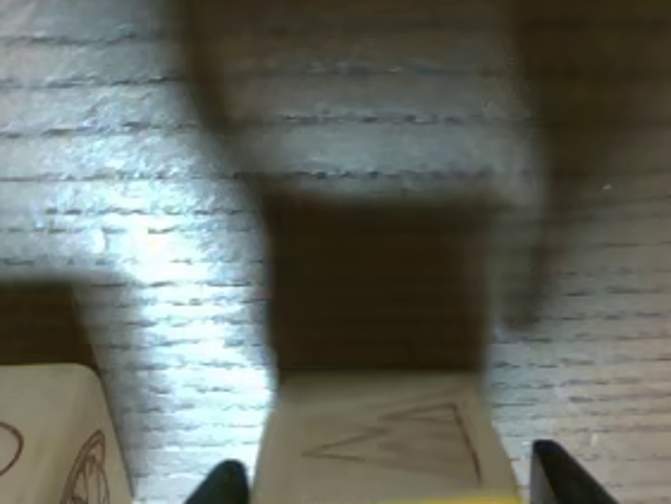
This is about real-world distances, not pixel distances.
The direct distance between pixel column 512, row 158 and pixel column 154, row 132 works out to 42 mm.
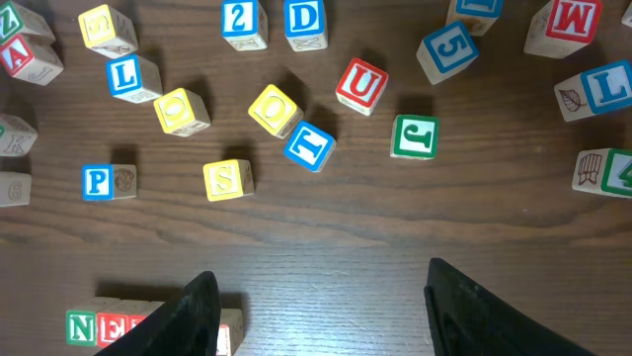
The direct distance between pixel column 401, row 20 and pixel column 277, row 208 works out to 188 mm.
